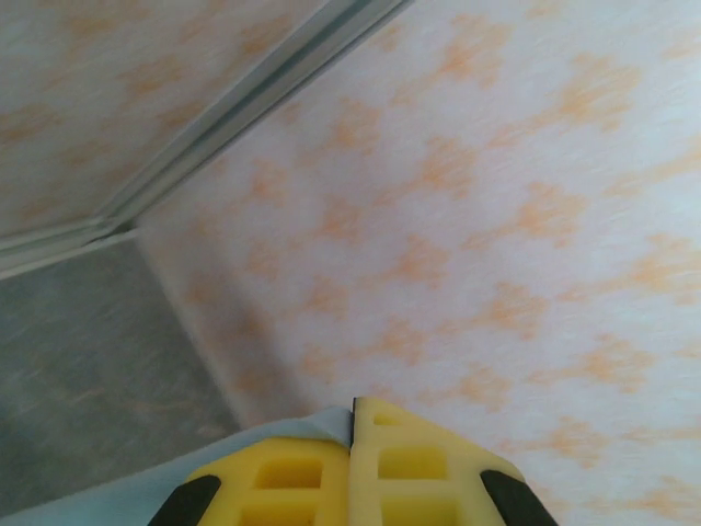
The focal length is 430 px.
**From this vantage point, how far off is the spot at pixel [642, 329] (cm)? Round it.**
35 centimeters

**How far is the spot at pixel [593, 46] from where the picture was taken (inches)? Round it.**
12 inches

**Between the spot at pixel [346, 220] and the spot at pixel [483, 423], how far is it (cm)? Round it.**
25 centimeters

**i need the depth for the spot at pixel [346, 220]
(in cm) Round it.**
44 centimeters

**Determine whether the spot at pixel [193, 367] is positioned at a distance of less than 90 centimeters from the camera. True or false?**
True

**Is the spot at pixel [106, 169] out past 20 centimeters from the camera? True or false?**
True

